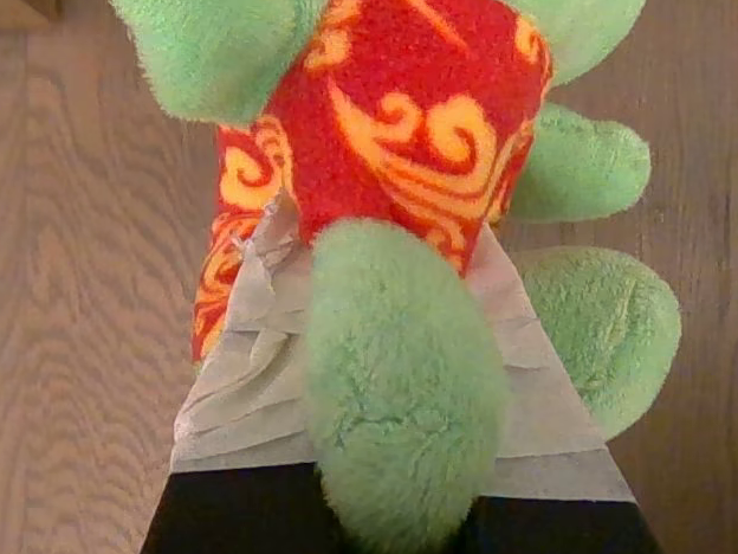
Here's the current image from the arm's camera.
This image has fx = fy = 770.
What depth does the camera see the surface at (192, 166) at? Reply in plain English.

In camera coordinates, the surface at (192, 166) has a depth of 57.8 cm.

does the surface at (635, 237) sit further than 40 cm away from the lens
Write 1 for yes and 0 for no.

1

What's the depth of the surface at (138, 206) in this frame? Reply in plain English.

The surface at (138, 206) is at a depth of 57.7 cm.

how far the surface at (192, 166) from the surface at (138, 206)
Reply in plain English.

Going straight from the surface at (192, 166) to the surface at (138, 206) covers 5.2 cm.

